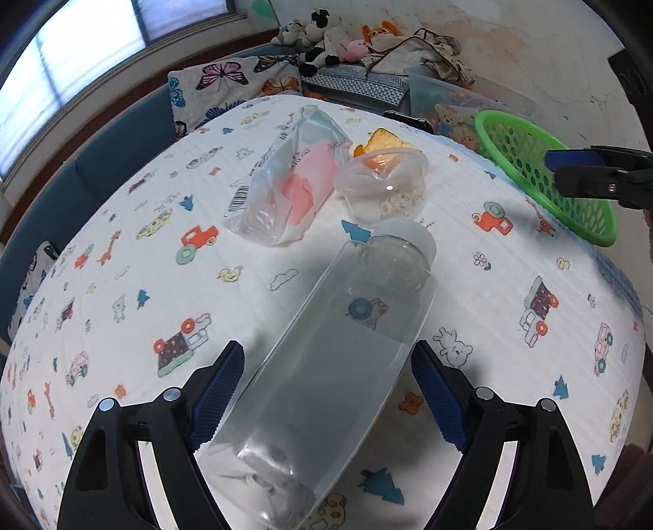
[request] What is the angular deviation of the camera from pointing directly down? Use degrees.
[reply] 33
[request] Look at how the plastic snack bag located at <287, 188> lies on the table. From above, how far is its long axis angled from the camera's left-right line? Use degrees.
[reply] 62
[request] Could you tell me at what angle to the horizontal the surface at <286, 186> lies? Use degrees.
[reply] 61
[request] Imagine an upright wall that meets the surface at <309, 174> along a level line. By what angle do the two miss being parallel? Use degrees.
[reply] 63
